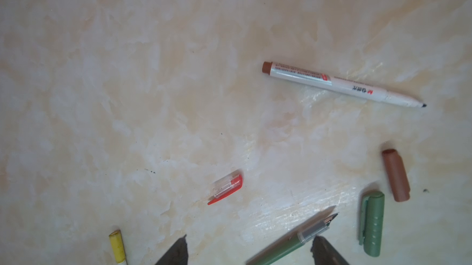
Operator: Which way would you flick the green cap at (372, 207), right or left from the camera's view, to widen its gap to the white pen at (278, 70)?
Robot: Right.
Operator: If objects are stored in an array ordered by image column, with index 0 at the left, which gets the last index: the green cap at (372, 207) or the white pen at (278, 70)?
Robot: The green cap.
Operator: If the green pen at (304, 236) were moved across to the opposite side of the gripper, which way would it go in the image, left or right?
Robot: Left.
